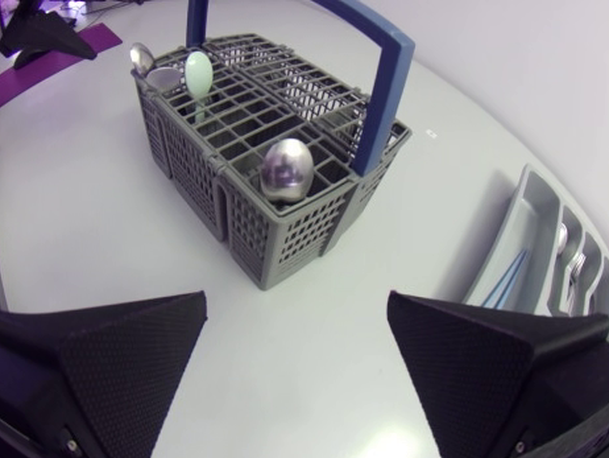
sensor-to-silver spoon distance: 15.0 cm
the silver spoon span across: 2.8 cm
